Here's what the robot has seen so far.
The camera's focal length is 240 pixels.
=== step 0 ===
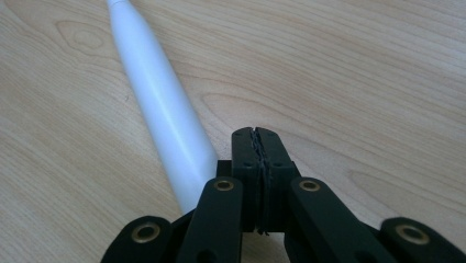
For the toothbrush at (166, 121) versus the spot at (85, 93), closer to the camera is the toothbrush at (166, 121).
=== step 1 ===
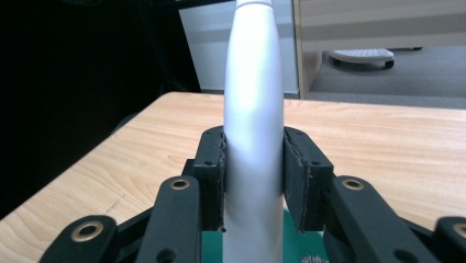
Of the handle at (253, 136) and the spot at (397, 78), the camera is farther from the spot at (397, 78).
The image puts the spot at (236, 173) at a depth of 9.1 centimeters.
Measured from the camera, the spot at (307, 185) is 7.4 centimeters away.
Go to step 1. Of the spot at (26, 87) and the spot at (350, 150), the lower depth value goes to the spot at (350, 150).
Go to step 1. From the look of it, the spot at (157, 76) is 125.4 centimeters from the camera.
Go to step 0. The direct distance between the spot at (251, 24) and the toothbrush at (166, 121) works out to 8.9 centimeters.
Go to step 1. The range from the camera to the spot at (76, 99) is 94.8 centimeters.
